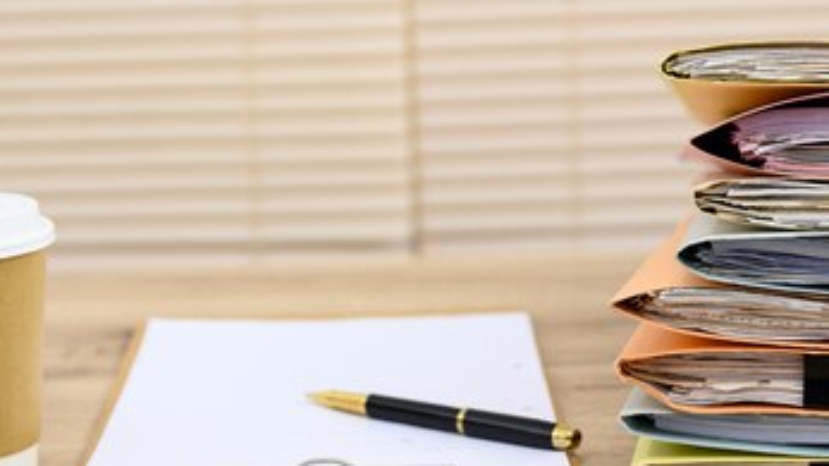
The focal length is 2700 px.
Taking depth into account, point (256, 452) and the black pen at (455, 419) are 0.3 ft apart.
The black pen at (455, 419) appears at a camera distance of 4.1 ft.
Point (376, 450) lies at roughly 4.1 ft from the camera.
